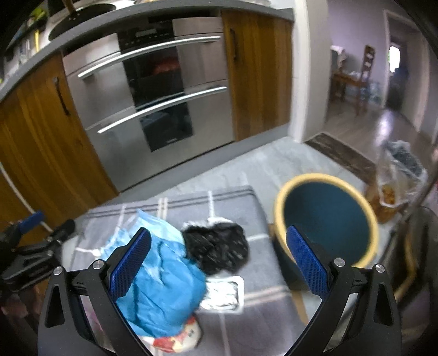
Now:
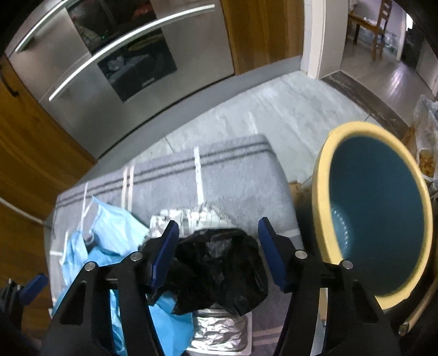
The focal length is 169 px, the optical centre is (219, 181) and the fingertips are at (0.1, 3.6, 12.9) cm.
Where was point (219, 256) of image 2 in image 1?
[224, 238]
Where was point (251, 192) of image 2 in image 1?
[241, 215]
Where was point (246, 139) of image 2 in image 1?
[239, 187]
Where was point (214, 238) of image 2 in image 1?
[222, 226]
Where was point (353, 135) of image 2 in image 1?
[304, 181]
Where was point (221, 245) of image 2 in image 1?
[225, 233]
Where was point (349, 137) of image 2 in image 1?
[302, 182]
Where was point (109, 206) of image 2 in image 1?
[152, 217]
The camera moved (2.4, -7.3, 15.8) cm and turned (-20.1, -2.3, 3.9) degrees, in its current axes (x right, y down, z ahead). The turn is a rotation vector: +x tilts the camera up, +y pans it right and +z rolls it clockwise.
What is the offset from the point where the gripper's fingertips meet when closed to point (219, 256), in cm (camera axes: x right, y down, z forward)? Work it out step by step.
Match in image 1: (224, 238)
Lens distortion: small
Without the rotation = (224, 238) rotated by (20.1, 2.3, -3.9) degrees = (232, 176)
Disparity in y = 176 − 256 = -80 px
Pixels from centre = 176 − 181 = -5 px
Depth = (focal length × move down − pixels from centre × move ahead) / disparity = (169 × (-7.3) − (-5) × 15.8) / (-80) = (-1233.7 − (-79)) / (-80) = -1154.7 / (-80) = 14.4 cm
Right of the camera ≈ 0.1 cm
Down from the camera ≈ 6.9 cm
Offset = (right, down, depth) − fingertips = (0.1, 6.9, 14.4) − (0.1, 3.6, 12.9) = (0.0, 3.3, 1.5) cm
Would closing now pinch that exact spot? no
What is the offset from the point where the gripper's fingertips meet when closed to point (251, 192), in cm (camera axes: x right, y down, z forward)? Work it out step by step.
Match in image 1: (241, 215)
Lens distortion: small
Without the rotation = (241, 215) rotated by (20.1, 2.3, -3.9) degrees = (248, 153)
Disparity in y = 153 − 192 = -39 px
Pixels from centre = 153 − 181 = -28 px
Depth = (focal length × move down − pixels from centre × move ahead) / disparity = (169 × (-7.3) − (-28) × 15.8) / (-39) = (-1233.7 − (-442.4)) / (-39) = -791.3 / (-39) = 20.3 cm
Right of the camera = (x − centre x) × depth / focal length = (251 − 219) × 20.3 / 169 = 3.8 cm
Down from the camera = (y − centre y) × depth / focal length = (192 − 181) × 20.3 / 169 = 1.3 cm
Offset = (right, down, depth) − fingertips = (3.8, 1.3, 20.3) − (0.1, 3.6, 12.9) = (3.7, -2.3, 7.4) cm
Would closing now pinch that exact spot? no
